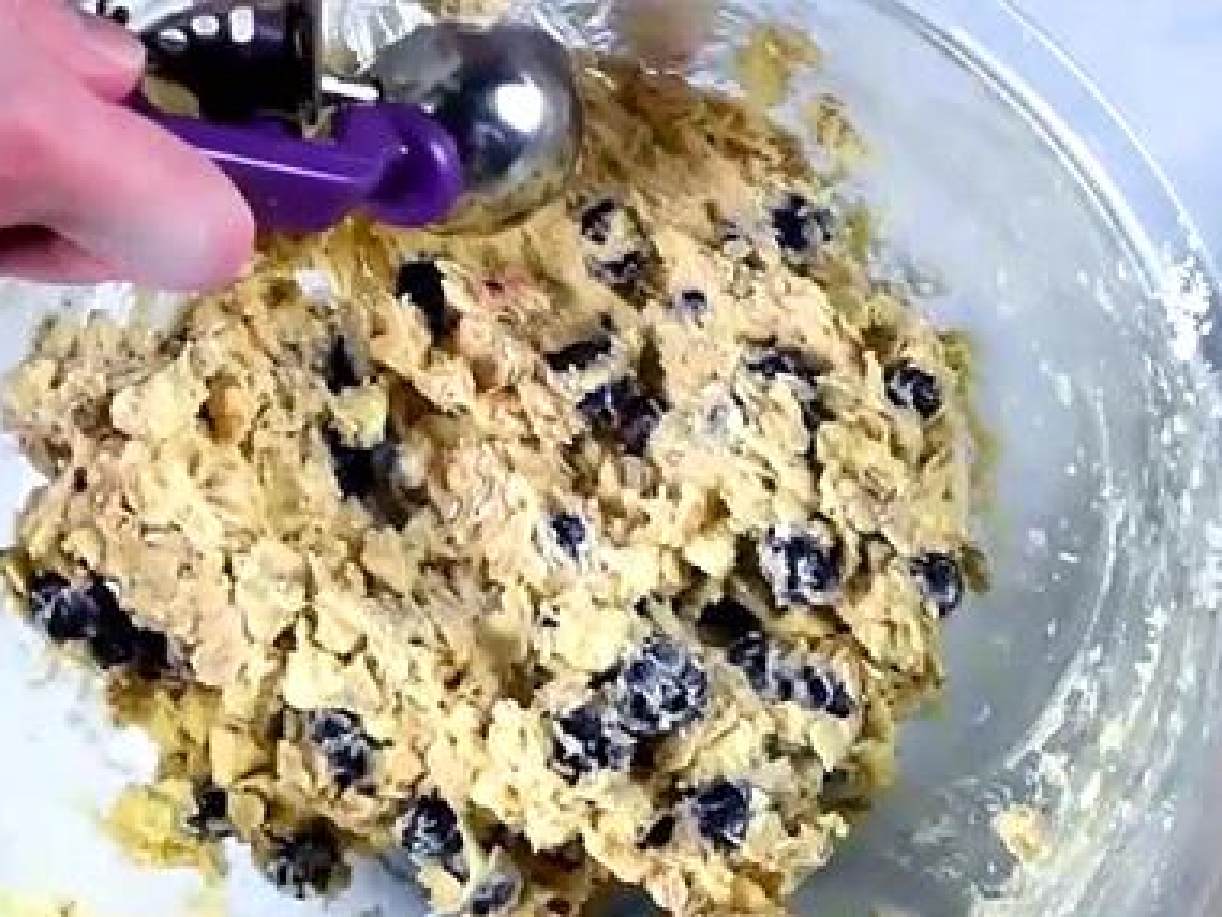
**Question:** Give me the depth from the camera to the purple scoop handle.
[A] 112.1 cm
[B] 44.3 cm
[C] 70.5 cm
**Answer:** [C]

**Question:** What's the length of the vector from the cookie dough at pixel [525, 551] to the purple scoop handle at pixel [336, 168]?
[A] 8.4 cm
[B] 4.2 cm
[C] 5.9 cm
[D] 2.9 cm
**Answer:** [A]

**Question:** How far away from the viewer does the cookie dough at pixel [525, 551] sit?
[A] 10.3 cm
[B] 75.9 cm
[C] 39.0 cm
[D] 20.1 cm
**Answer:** [B]

